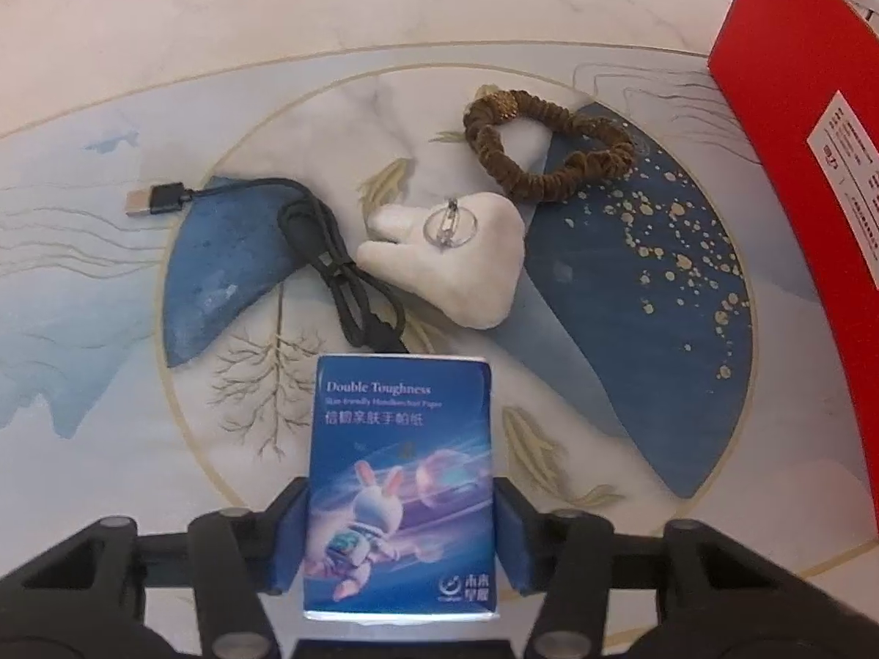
<question>If this photo were rotated 180 degrees, would the blue tissue pack at 402,448 end up to the left or right of the brown scrunchie at 541,154?</question>
<answer>right</answer>
<question>Which direction, right or left, in the image should the blue tissue pack at 402,448 be carried to place it onto the brown scrunchie at 541,154?</question>
<answer>right</answer>
<question>Because of the red cardboard box at 857,271, which side of the frame is the risky lane, right or left?</question>
<answer>right</answer>
